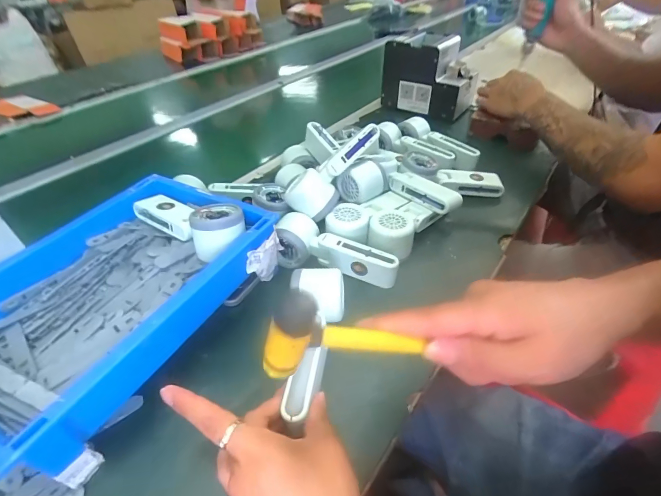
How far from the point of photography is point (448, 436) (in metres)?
0.523

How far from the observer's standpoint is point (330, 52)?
1.995 metres

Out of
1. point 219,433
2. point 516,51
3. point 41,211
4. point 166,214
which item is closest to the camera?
point 219,433

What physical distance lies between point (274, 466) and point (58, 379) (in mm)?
214

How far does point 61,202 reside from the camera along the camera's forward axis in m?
0.810

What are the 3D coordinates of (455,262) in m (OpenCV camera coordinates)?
(0.168, 0.020, 0.490)

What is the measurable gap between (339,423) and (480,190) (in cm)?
42.1

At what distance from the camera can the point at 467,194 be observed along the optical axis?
57.3cm

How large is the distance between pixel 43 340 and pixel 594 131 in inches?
28.60

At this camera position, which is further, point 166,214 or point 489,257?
point 489,257

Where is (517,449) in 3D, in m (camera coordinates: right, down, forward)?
(0.239, 0.257, 0.465)

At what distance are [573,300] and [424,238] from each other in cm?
27.1

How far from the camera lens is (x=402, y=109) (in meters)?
0.851

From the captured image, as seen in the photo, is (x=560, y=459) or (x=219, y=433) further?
(x=560, y=459)

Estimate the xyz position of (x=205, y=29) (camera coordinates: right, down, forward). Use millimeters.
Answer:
(-450, -783, 1307)

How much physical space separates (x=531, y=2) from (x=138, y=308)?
84.3 centimetres

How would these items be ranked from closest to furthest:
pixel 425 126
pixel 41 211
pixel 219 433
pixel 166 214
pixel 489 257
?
pixel 219 433, pixel 166 214, pixel 489 257, pixel 425 126, pixel 41 211

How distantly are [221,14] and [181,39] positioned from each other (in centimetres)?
20.5

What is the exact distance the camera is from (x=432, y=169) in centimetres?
56.2

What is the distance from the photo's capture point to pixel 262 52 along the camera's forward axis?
4.656 ft

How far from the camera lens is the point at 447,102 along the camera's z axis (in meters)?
0.778

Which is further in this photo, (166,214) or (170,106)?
(170,106)

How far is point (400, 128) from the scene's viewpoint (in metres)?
0.670
